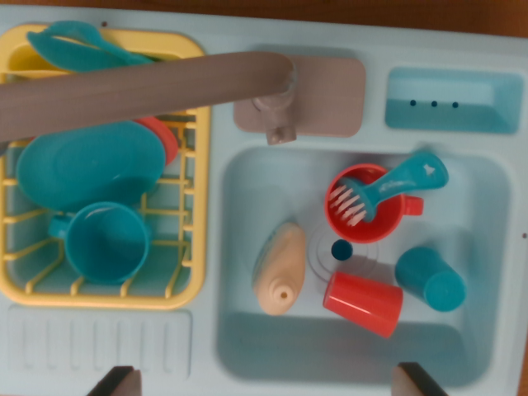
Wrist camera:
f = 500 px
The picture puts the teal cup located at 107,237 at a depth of 40 cm.
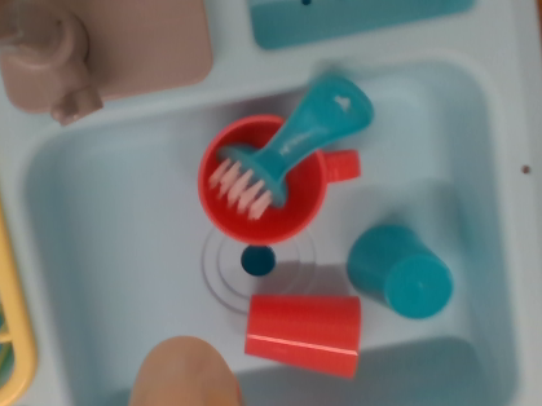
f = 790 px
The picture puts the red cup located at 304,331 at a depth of 38 cm.
